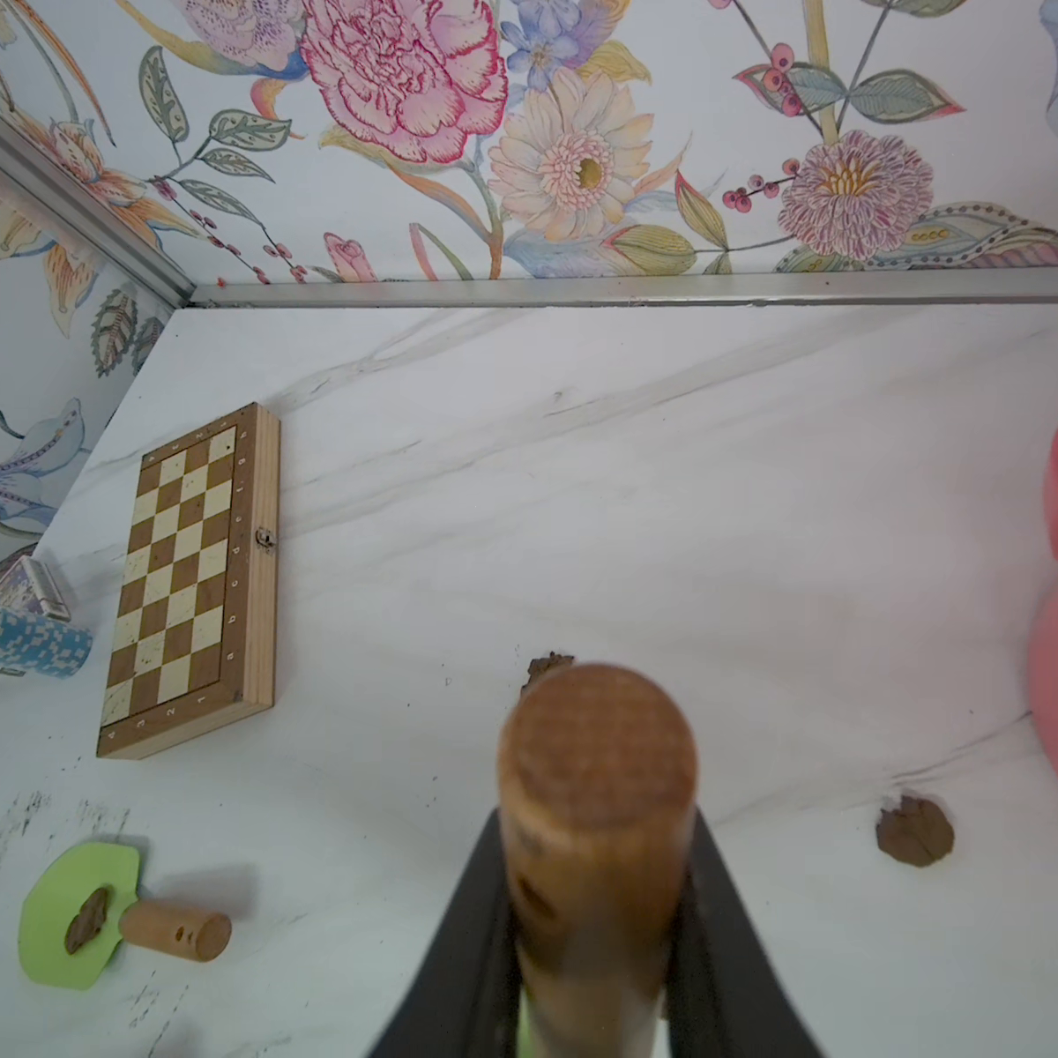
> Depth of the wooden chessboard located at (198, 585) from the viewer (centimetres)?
Approximately 43.7 centimetres.
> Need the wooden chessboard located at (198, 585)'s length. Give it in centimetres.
Probably 24.3 centimetres.
